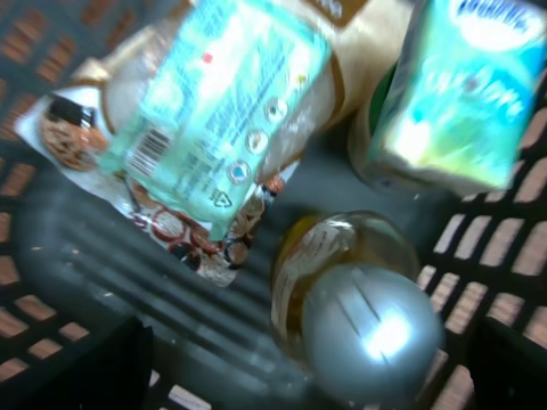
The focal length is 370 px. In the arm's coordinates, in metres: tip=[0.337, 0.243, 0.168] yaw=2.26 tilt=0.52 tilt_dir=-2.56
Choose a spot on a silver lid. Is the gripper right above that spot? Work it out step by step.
Silver lid: at (372, 325)
Going straight down, the gripper lands at: (294, 336)
Offset right in the picture ≈ 0.016 m
Offset up in the picture ≈ 0.008 m
Picture right, in the arm's axes = (cos(yaw), sin(yaw)) = (cos(2.26), sin(2.26)) = (-0.636, 0.772)
Picture up, in the arm's axes = (-sin(yaw), cos(yaw)) = (-0.772, -0.636)
Move = offset right * picture right + offset up * picture up = 0.016 * (-0.636, 0.772) + 0.008 * (-0.772, -0.636) = (-0.016, 0.007) m
Goal = tip + move = (0.337, 0.243) + (-0.016, 0.007) = (0.321, 0.250) m
Distance to move = sqrt((-0.016)^2 + 0.007^2) = 0.017 m
Lined up (within 0.02 m)? 0.017 < 0.02, so yes
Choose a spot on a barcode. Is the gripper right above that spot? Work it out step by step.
Barcode: at (152, 147)
Going straight down, the gripper lands at: (294, 336)
Offset right in the picture ≈ -0.071 m
Offset up in the picture ≈ 0.070 m
Picture right, in the arm's axes = (cos(yaw), sin(yaw)) = (cos(2.26), sin(2.26)) = (-0.636, 0.772)
Picture up, in the arm's axes = (-sin(yaw), cos(yaw)) = (-0.772, -0.636)
Move = offset right * picture right + offset up * picture up = -0.071 * (-0.636, 0.772) + 0.070 * (-0.772, -0.636) = (-0.009, -0.099) m
Goal = tip + move = (0.337, 0.243) + (-0.009, -0.099) = (0.328, 0.144) m
Distance to move = sqrt((-0.009)^2 + (-0.099)^2) = 0.099 m
Lined up (within 0.02 m)? 0.099 >= 0.02, so no
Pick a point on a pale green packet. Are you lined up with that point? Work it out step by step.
Pale green packet: at (241, 68)
Going straight down, the gripper lands at: (294, 336)
Offset right in the picture ≈ -0.024 m
Offset up in the picture ≈ 0.108 m
Picture right, in the arm's axes = (cos(yaw), sin(yaw)) = (cos(2.26), sin(2.26)) = (-0.636, 0.772)
Picture up, in the arm's axes = (-sin(yaw), cos(yaw)) = (-0.772, -0.636)
Move = offset right * picture right + offset up * picture up = -0.024 * (-0.636, 0.772) + 0.108 * (-0.772, -0.636) = (-0.068, -0.087) m
Goal = tip + move = (0.337, 0.243) + (-0.068, -0.087) = (0.269, 0.156) m
Distance to move = sqrt((-0.068)^2 + (-0.087)^2) = 0.110 m
Lined up (within 0.02 m)? 0.110 >= 0.02, so no
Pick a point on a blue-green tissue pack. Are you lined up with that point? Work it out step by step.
Blue-green tissue pack: at (458, 104)
Going straight down, the gripper lands at: (294, 336)
Offset right in the picture ≈ 0.063 m
Offset up in the picture ≈ 0.076 m
Picture right, in the arm's axes = (cos(yaw), sin(yaw)) = (cos(2.26), sin(2.26)) = (-0.636, 0.772)
Picture up, in the arm's axes = (-sin(yaw), cos(yaw)) = (-0.772, -0.636)
Move = offset right * picture right + offset up * picture up = 0.063 * (-0.636, 0.772) + 0.076 * (-0.772, -0.636) = (-0.099, 0.000) m
Goal = tip + move = (0.337, 0.243) + (-0.099, 0.000) = (0.238, 0.243) m
Distance to move = sqrt((-0.099)^2 + 0.000^2) = 0.099 m
Lined up (within 0.02 m)? 0.099 >= 0.02, so no
